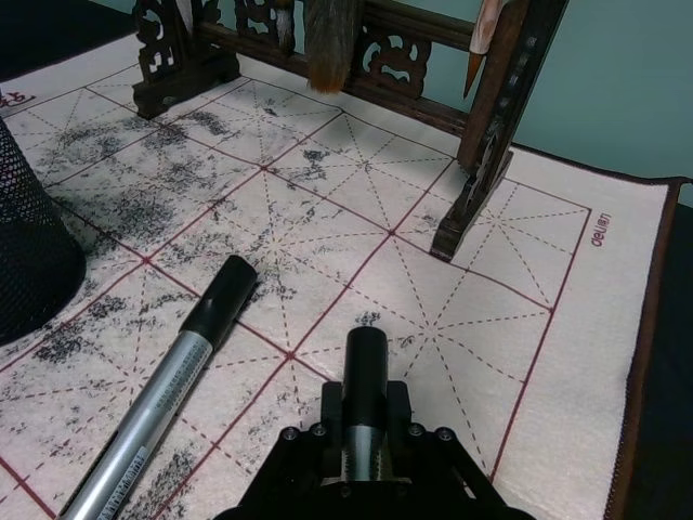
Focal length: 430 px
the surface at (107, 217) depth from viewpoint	25.7 centimetres
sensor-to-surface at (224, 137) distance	31.9 centimetres
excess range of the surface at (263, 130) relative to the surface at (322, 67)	8.5 centimetres
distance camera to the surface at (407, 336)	21.3 centimetres
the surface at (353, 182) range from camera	29.1 centimetres
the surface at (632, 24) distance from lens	26.2 centimetres
